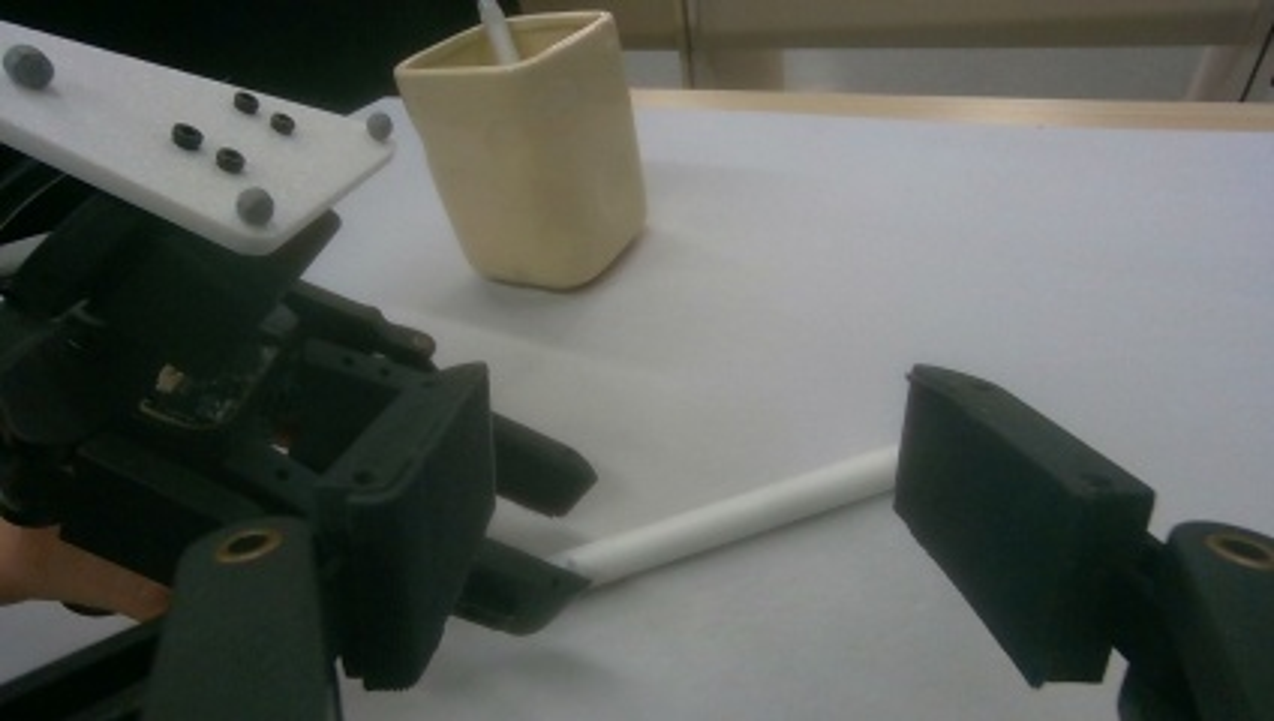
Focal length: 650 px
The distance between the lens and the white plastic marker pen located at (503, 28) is 31.4 centimetres.
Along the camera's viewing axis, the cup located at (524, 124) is 26.7 centimetres out.
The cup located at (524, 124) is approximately 9.7 centimetres in width.
